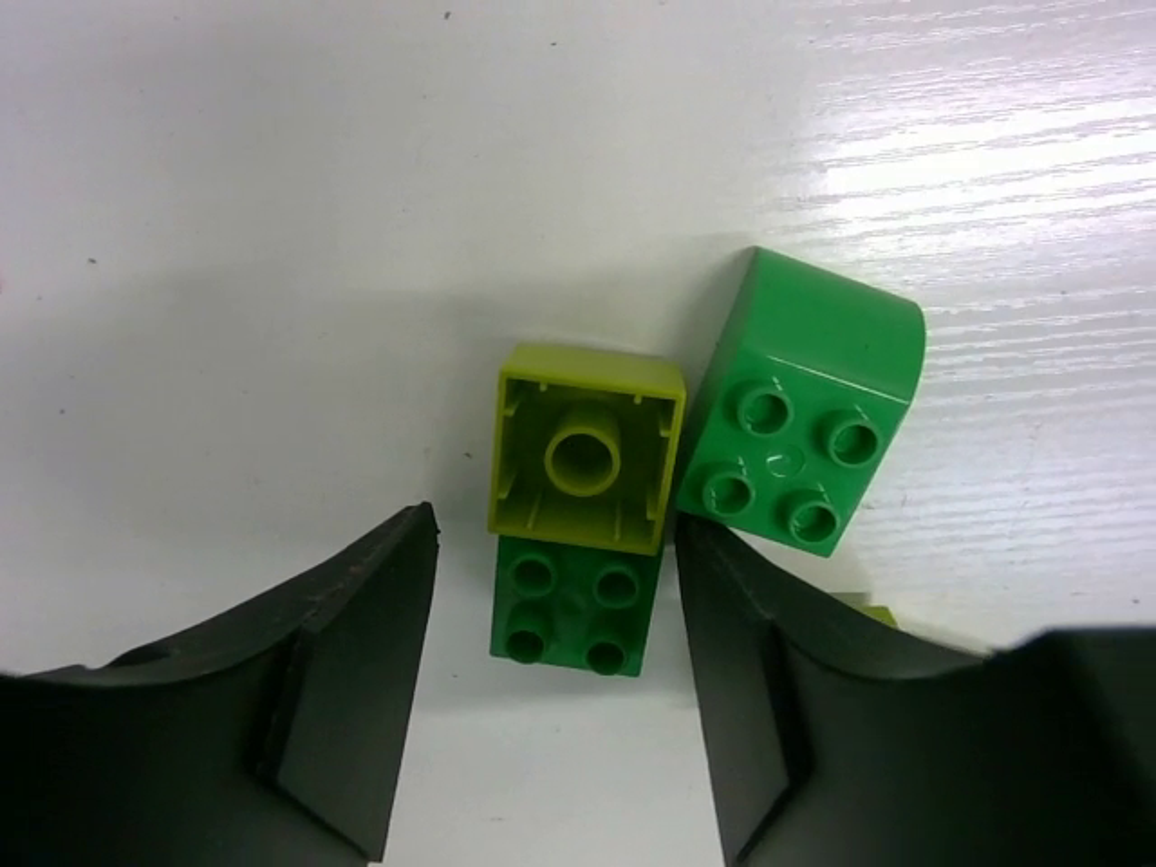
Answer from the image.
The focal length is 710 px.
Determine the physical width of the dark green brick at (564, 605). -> Measured across, the dark green brick at (564, 605) comes to 3.0 cm.
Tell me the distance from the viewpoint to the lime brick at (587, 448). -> The depth of the lime brick at (587, 448) is 12.9 cm.
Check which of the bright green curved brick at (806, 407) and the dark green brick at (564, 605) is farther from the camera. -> Of the bright green curved brick at (806, 407) and the dark green brick at (564, 605), the one farther from the camera is the dark green brick.
